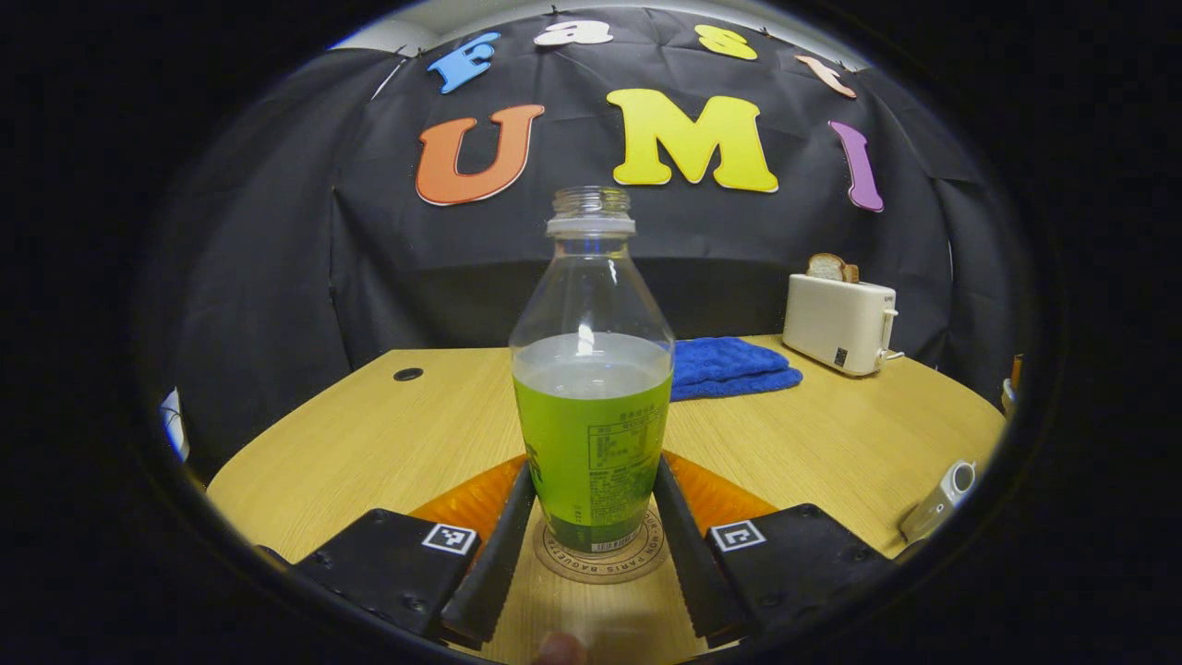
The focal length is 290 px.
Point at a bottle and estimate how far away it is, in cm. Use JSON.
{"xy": [593, 335], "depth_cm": 9.3}
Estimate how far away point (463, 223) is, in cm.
48.7
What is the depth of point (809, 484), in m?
0.15
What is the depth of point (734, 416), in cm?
26.6
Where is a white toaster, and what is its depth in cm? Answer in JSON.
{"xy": [838, 317], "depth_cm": 31.9}
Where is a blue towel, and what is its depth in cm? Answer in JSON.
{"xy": [724, 368], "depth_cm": 33.1}
